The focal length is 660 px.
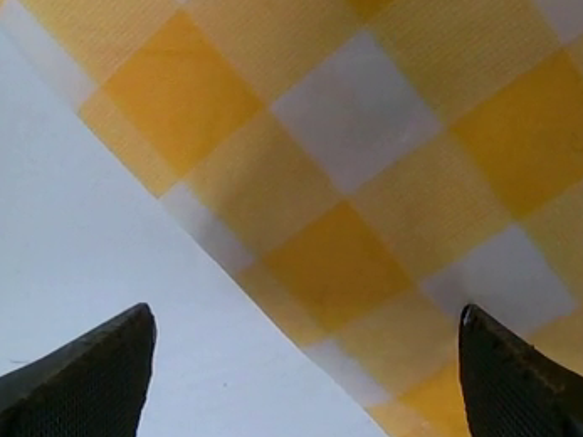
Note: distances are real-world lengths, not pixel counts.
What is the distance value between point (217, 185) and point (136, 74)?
3.0 centimetres

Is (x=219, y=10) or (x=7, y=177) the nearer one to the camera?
(x=219, y=10)

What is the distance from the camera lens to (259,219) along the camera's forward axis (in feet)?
0.502

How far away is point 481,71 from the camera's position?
0.400 ft

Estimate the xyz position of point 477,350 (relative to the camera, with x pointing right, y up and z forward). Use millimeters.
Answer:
(37, -26, 127)

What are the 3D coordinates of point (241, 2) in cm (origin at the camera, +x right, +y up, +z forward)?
(-1.0, 4.2, 12.9)

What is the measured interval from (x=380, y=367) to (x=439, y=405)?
0.018m

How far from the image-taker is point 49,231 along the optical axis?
0.207 meters

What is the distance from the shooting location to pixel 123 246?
0.654 ft

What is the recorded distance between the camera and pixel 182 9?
134 millimetres

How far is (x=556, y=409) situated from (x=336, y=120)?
0.073 m

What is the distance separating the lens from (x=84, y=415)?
110 mm

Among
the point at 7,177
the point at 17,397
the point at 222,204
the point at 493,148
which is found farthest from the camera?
the point at 7,177

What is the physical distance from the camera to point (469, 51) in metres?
0.121

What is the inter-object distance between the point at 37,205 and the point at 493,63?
0.142 m

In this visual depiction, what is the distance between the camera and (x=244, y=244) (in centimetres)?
15.8

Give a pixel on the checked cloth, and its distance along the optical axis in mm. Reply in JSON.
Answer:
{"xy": [498, 68], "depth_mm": 121}
